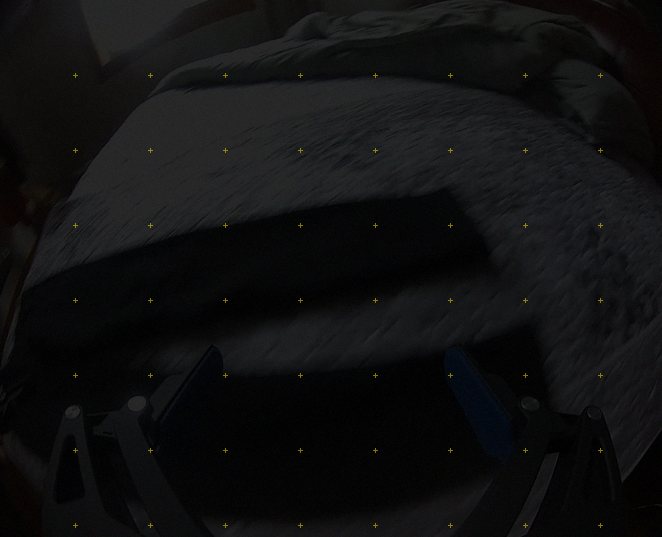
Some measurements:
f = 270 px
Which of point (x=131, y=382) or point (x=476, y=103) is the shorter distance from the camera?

Point (x=131, y=382)

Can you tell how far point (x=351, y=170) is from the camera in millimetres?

331 millimetres

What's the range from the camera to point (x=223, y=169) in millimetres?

395 millimetres

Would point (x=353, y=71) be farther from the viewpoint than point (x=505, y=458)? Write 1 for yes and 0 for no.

1

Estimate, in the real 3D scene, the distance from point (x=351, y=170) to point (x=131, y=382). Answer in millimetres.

354 millimetres

